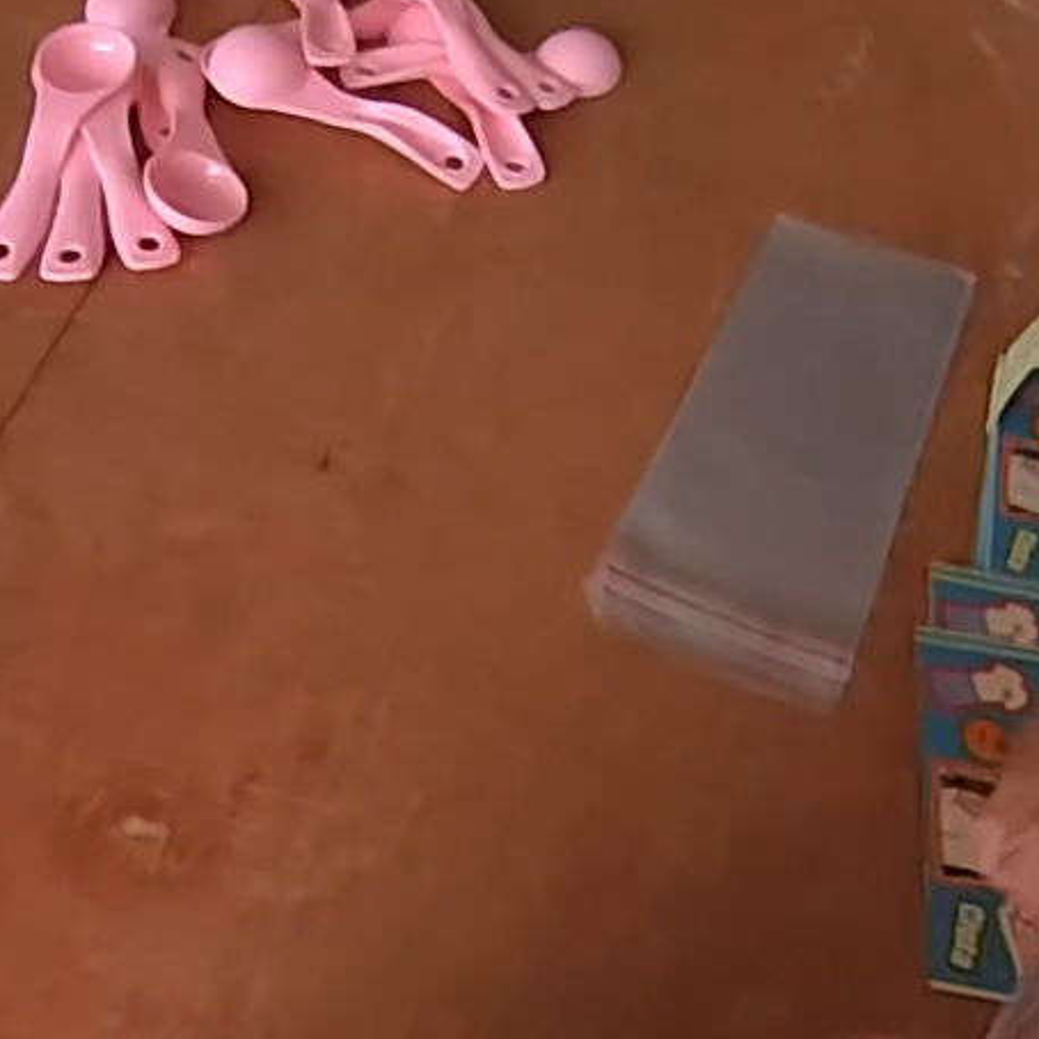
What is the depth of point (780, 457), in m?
0.394
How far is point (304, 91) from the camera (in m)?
0.469
